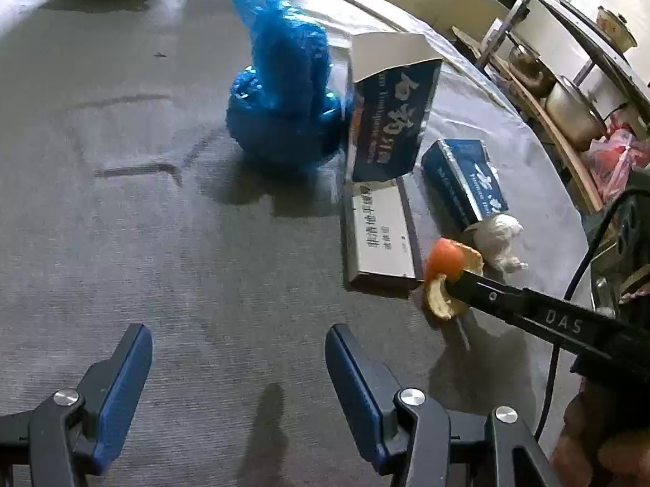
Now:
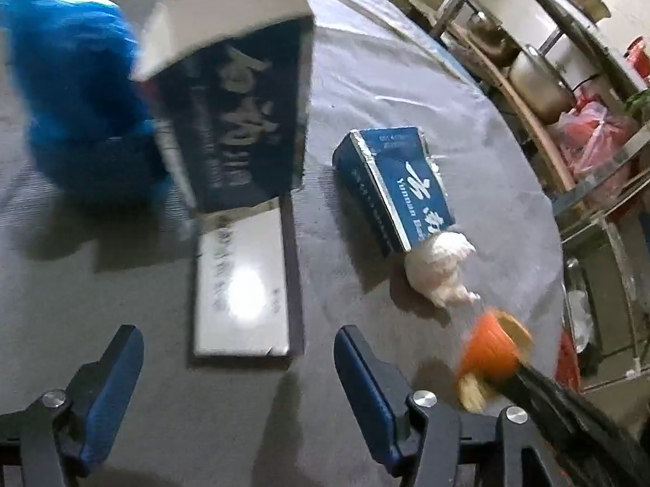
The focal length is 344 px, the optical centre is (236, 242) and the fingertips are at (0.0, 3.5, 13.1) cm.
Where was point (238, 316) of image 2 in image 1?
[383, 250]
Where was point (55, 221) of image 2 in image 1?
[238, 177]
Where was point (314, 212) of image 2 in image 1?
[413, 195]
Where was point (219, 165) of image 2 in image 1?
[376, 146]
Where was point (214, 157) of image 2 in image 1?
[375, 140]
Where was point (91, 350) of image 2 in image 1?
[277, 272]
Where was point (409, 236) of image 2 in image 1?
[481, 212]
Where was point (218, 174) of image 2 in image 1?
[373, 153]
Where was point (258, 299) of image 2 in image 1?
[394, 241]
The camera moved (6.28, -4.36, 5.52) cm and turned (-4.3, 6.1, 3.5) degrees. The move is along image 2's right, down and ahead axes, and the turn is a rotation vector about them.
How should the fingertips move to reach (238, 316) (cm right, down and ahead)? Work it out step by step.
Same point in image 1: (383, 250)
Lens distortion: too large to triangulate
Estimated depth ≈ 13.7 cm
Right of the camera = (x - centre x) × depth / focal length = (238 - 236) × 13.7 / 344 = 0.1 cm
Down from the camera = (y - centre y) × depth / focal length = (316 - 242) × 13.7 / 344 = 2.9 cm
From the fingertips = (right, down, depth) - fingertips = (0.1, 2.9, 13.7) - (0.0, 3.5, 13.1) = (0.1, -0.6, 0.6) cm
Between the fingers? maybe
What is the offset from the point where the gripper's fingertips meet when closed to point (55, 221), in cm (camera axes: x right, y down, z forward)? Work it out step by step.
Same point in image 1: (238, 177)
Lens distortion: too large to triangulate
Estimated depth ≈ 14.8 cm
Right of the camera ≈ -8.6 cm
Down from the camera ≈ -1.0 cm
From the fingertips = (right, down, depth) - fingertips = (-8.6, -1.0, 14.8) - (0.0, 3.5, 13.1) = (-8.6, -4.5, 1.7) cm
Between the fingers? no
